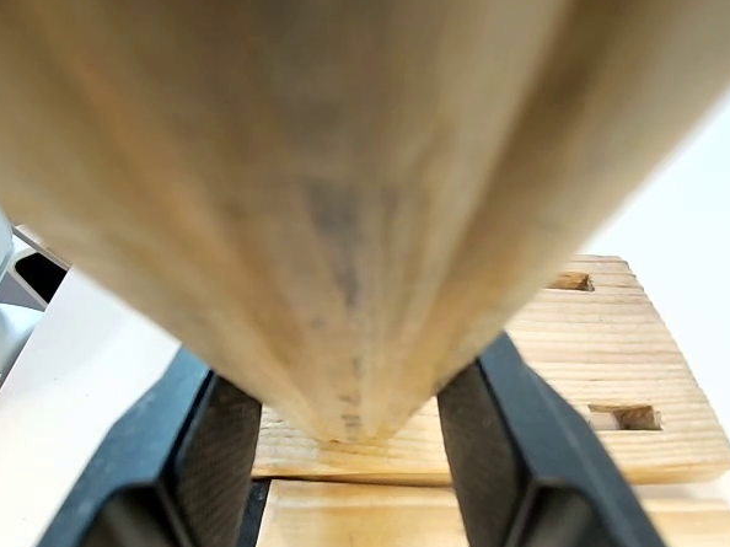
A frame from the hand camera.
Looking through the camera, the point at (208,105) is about 3.4 centimetres away.
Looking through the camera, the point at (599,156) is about 4.0 centimetres away.
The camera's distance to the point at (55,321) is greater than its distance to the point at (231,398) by 15.6 centimetres.
